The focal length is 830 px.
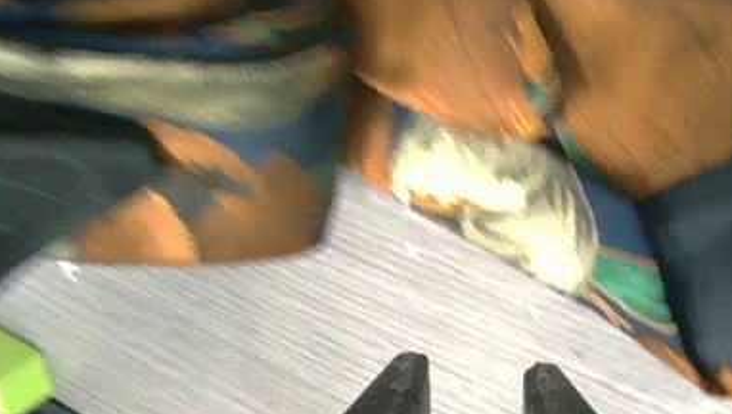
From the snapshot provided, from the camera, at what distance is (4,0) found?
152 millimetres

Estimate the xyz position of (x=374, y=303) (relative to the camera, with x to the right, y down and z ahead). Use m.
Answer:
(0.003, 0.027, 0.229)

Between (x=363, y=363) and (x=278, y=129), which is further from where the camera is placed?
(x=363, y=363)

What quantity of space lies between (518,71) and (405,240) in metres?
0.070

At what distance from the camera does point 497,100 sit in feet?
0.509

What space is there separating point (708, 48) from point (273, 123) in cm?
7.9

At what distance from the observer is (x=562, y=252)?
0.171m

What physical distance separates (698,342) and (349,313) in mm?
107

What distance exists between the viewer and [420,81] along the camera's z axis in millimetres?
163

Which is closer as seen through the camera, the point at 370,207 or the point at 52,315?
the point at 370,207

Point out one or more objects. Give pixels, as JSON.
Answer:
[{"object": "tie", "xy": [531, 56]}]

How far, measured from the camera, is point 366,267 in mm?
224

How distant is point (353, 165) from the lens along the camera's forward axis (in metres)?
0.195

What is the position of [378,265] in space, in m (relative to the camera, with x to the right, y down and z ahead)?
(0.004, 0.016, 0.221)

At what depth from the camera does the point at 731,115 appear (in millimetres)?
137

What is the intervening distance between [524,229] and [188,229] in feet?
0.228

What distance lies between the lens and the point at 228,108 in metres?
0.154
